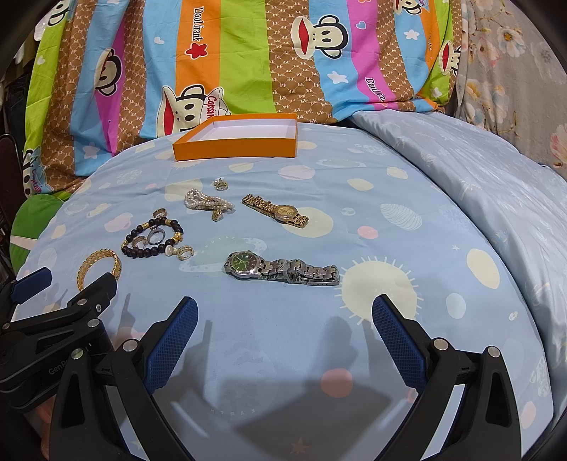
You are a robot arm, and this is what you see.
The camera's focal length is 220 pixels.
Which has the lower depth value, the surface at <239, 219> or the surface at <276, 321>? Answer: surface at <276, 321>
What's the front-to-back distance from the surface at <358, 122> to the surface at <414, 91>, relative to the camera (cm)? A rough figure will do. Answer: 8
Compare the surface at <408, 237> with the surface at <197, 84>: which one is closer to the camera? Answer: surface at <408, 237>
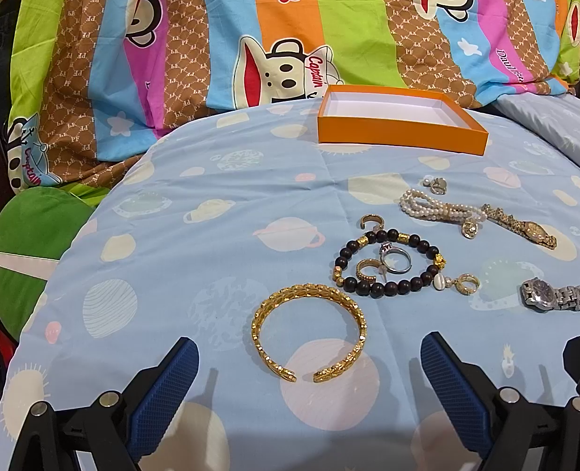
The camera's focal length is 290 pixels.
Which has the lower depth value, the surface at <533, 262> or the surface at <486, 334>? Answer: surface at <486, 334>
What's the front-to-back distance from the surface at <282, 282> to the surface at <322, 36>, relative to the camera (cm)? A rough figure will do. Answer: 31
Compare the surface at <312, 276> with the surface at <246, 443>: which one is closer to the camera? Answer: surface at <246, 443>
